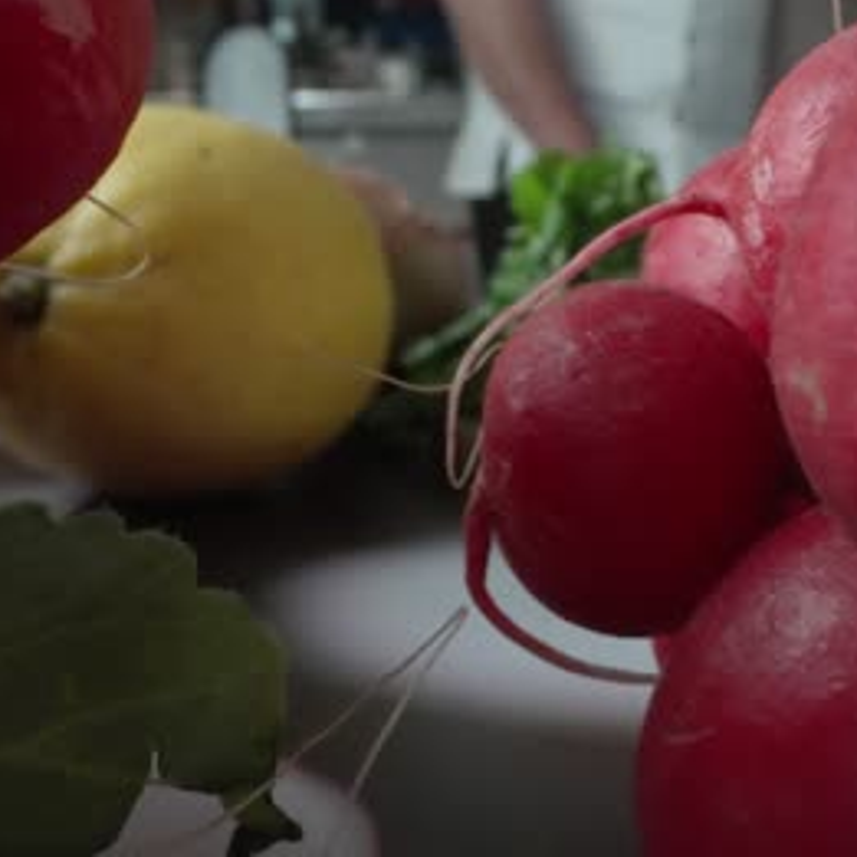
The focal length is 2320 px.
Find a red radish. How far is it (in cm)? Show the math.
Position in the image: (622, 458)
Edges: (572, 622), (671, 293)
Apparent span = √((671 − 572)² + (622 − 293)²) = 344 px
Real span ≈ 3.0 cm
Depth = focal length × real span / apparent span = 2320 × 3.0 / 344 = 20.2 cm
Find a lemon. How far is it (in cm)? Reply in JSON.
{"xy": [185, 316], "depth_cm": 31.5}
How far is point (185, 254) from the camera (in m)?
0.315
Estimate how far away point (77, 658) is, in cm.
18.4
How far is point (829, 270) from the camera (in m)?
0.170
